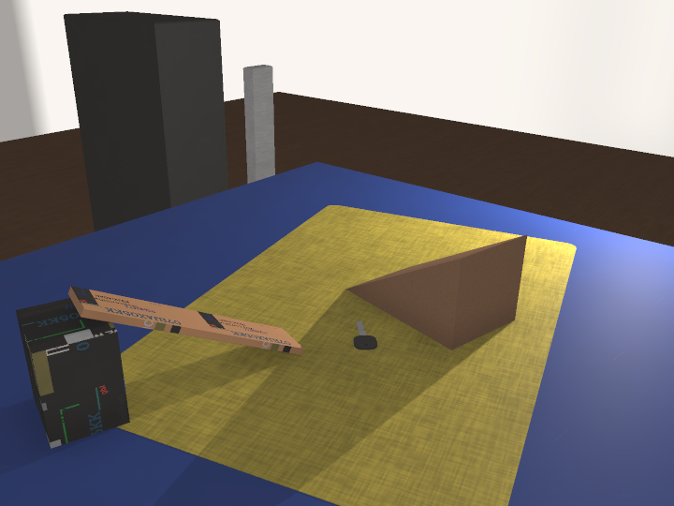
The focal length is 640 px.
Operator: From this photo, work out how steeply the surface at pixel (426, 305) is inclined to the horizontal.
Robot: 90°
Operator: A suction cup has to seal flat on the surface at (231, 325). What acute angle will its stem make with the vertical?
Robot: 27°
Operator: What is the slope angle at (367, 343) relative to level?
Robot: 3°
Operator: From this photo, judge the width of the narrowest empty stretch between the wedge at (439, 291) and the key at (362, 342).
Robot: 4.0 cm
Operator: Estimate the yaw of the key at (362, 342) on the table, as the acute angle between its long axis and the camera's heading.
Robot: 6°
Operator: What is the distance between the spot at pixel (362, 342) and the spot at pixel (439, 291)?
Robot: 10.0 cm
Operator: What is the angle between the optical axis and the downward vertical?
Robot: 66°
